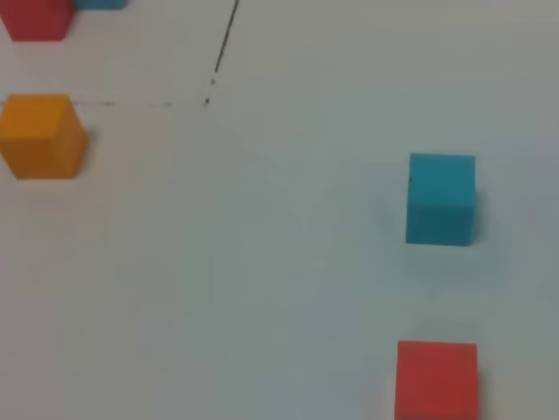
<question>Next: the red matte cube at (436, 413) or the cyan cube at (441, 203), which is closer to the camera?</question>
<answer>The red matte cube</answer>
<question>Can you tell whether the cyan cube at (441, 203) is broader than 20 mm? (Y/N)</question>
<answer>Y</answer>
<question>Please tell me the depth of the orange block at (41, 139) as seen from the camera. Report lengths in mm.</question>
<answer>445 mm</answer>
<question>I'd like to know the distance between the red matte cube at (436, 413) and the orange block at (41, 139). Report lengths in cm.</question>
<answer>30.0 cm</answer>
